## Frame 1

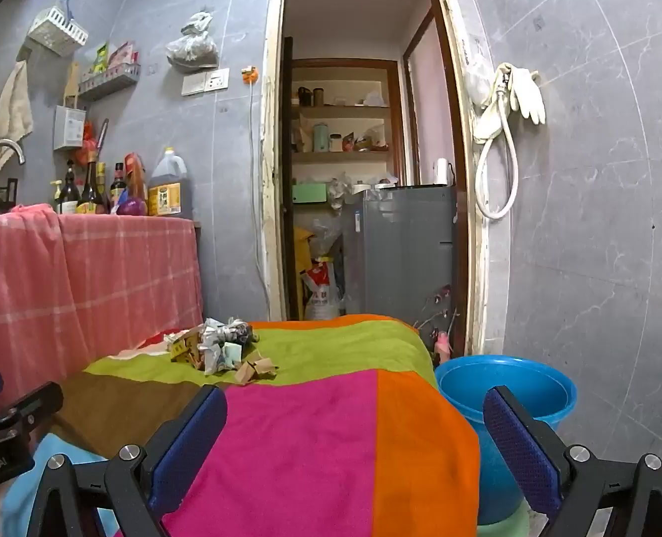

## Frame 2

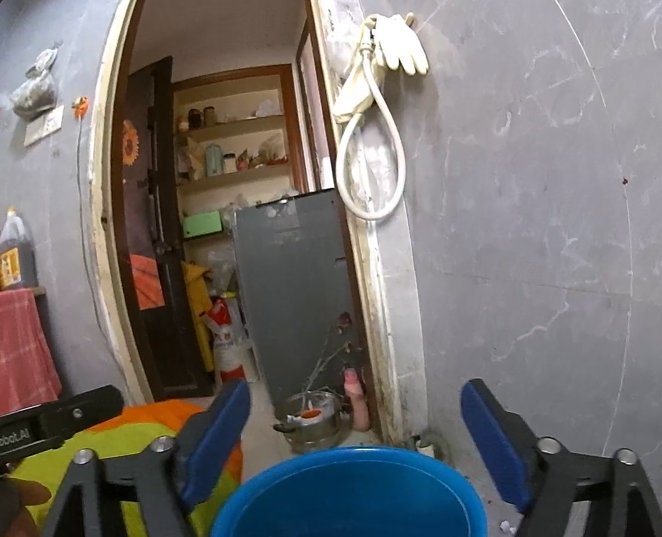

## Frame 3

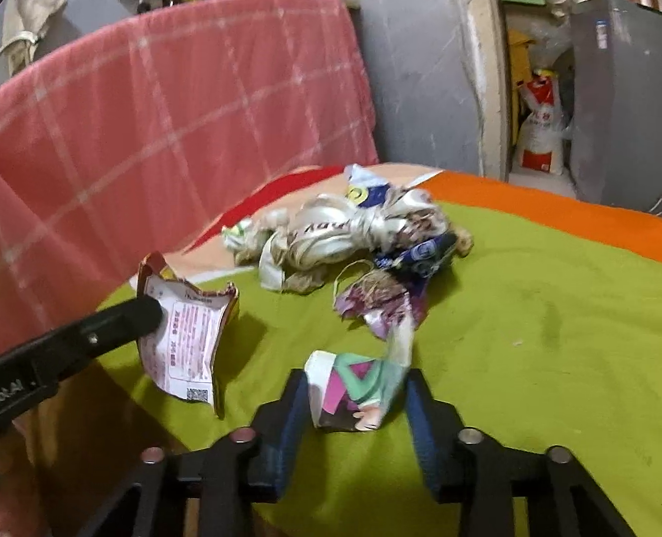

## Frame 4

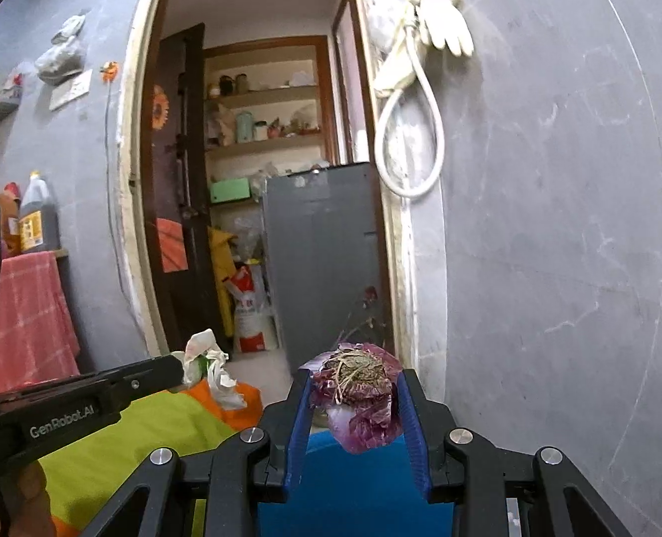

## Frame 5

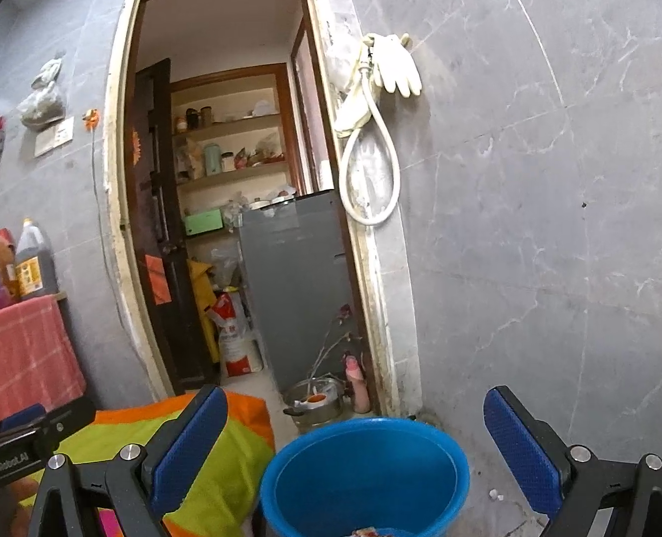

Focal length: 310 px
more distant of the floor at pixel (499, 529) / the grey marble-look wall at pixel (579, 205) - The floor.
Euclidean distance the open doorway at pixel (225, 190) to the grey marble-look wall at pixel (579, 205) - 6.7 ft.
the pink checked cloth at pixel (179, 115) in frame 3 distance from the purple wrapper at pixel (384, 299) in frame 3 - 0.8 ft.
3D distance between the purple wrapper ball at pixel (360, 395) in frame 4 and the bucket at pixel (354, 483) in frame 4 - 1.1 ft.
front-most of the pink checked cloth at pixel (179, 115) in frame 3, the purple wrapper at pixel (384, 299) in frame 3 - The purple wrapper.
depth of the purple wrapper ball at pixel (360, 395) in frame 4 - 0.3 ft.
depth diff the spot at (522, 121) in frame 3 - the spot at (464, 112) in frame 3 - 2.0 ft.
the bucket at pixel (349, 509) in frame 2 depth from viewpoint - 1.1 ft.
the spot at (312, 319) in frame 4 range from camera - 3.8 ft.
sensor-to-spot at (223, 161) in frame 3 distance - 1.0 ft.
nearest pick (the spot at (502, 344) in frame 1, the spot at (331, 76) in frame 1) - The spot at (502, 344) in frame 1.
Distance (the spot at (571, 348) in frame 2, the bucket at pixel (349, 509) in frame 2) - 1.3 ft.
